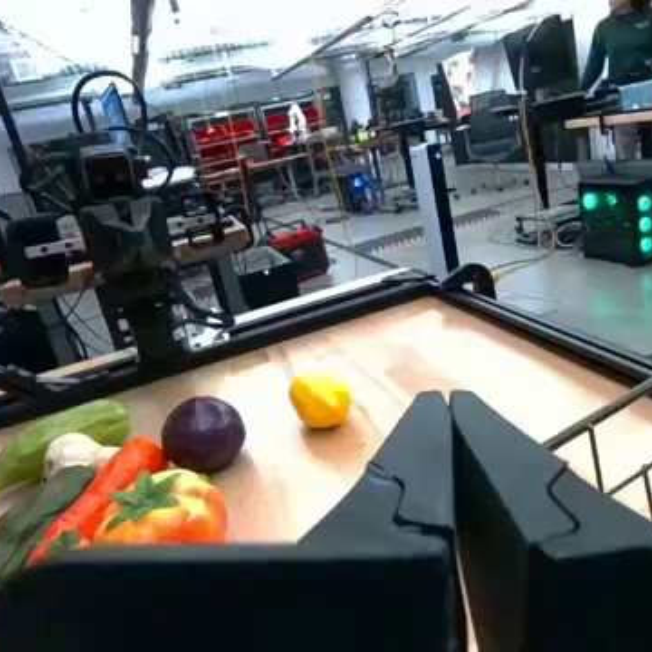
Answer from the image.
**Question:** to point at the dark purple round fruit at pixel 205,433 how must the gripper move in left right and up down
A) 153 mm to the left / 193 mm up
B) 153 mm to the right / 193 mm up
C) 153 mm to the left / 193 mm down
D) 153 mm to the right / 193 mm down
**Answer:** C

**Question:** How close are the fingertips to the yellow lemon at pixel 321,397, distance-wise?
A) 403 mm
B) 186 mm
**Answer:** A

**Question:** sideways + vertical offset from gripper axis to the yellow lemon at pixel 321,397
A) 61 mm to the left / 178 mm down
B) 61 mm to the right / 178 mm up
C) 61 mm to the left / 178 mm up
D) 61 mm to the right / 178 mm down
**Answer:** A

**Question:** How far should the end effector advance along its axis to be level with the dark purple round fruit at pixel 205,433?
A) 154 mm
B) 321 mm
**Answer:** B

